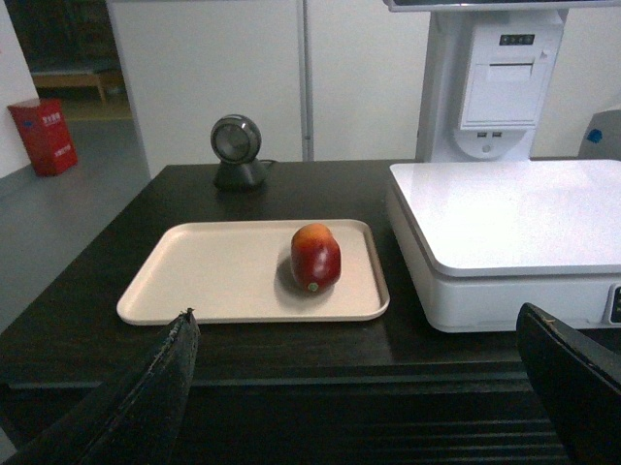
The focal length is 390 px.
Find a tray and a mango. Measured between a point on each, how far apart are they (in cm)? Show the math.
Tray: pixel (212, 271), depth: about 49.8 cm
Mango: pixel (316, 258), depth: about 43.1 cm
Gap across the image: about 13.5 cm
Depth gap = 49.8 - 43.1 = 6.7 cm
Total distance = sqrt(gap across the image^2 + depth gap^2) = sqrt(13.5^2 + 6.7^2) = 15.1 cm
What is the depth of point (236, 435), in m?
0.390
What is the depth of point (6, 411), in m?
0.380
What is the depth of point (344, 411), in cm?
37.9
